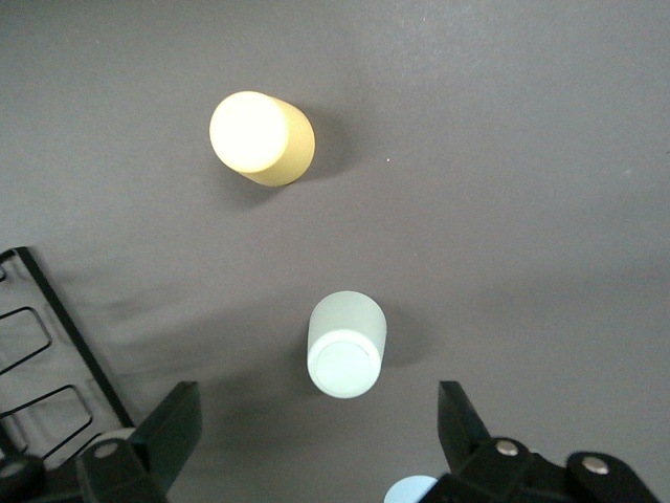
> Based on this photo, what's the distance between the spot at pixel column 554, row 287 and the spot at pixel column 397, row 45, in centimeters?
26.4 centimeters
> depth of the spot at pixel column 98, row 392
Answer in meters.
0.413 meters
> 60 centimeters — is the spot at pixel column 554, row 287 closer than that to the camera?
yes
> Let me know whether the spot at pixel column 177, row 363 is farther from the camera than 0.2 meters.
yes
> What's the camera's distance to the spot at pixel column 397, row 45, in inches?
13.8 inches
